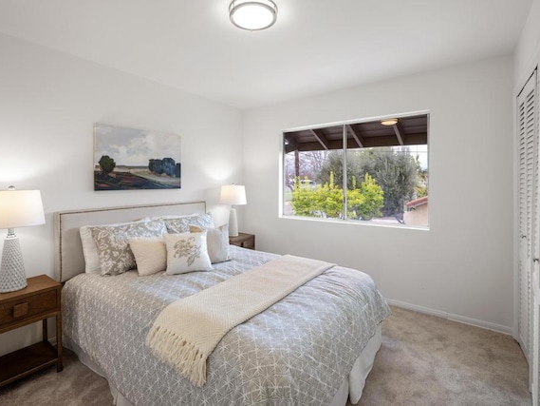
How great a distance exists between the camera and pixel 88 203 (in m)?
2.74

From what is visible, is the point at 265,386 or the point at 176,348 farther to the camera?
the point at 176,348

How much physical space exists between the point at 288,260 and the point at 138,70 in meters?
2.38

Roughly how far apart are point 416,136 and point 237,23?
2327 mm

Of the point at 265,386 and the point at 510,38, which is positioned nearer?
the point at 265,386

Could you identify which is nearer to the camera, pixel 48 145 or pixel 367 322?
pixel 367 322

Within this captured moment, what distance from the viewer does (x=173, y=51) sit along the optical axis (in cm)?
253

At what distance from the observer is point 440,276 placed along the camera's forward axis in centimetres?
310

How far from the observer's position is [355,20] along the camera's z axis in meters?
2.10

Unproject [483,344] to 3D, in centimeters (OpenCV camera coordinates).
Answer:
(182, 121, 260)

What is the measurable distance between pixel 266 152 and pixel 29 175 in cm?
278

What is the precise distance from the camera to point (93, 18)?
2003mm

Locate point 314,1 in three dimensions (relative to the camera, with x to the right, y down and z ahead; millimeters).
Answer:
(277, -1261, 1868)

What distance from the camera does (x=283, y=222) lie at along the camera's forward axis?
4.20 meters

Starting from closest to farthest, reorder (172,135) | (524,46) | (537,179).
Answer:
(537,179)
(524,46)
(172,135)

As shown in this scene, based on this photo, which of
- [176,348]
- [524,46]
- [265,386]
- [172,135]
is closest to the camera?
[265,386]

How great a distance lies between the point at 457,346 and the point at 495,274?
0.79 metres

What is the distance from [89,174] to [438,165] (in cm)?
343

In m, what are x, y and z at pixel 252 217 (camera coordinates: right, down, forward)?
(-0.27, 0.22, 4.50)

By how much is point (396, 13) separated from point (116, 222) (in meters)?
2.91

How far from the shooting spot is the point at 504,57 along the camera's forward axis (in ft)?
8.90

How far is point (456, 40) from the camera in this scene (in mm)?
2431

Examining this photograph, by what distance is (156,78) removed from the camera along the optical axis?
10.4ft
